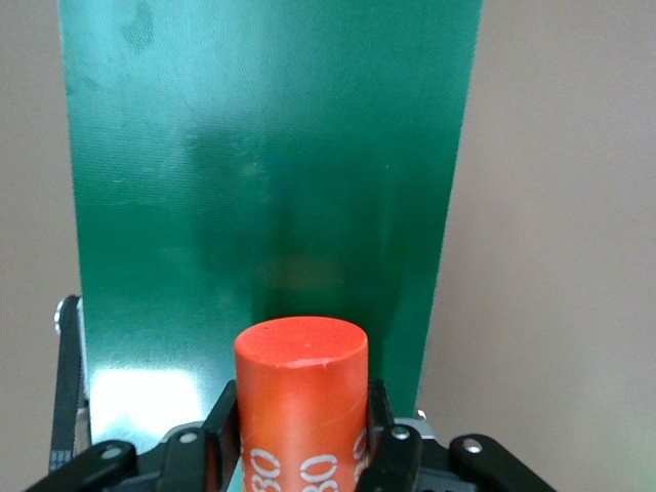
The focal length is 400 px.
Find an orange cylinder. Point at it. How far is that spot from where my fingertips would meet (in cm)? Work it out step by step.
Where the fingertips would meet: pixel (306, 400), depth: about 16.4 cm
Orange cylinder: pixel (301, 364), depth: about 11.7 cm
Ahead = object depth - fingertip depth = 11.7 - 16.4 = -4.7 cm
Right of the fingertips: about 0.2 cm
Down from the fingertips: about -2.9 cm
Total distance = sqrt(ahead^2 + right^2 + down^2) = sqrt((-4.7)^2 + 0.2^2 + (-2.9)^2) = 5.5 cm
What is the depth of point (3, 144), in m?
0.206
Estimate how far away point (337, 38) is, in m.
0.142
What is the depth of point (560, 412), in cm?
28.9
